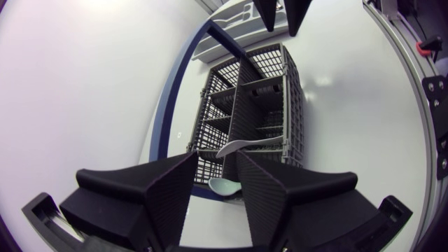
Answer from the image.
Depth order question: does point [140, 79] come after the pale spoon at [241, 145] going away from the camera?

yep

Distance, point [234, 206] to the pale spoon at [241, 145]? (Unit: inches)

6.1 in

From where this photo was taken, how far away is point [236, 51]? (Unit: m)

0.250 m

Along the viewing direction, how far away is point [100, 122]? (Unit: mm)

519 mm

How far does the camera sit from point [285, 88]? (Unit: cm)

17.9 cm

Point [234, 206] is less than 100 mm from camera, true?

nope

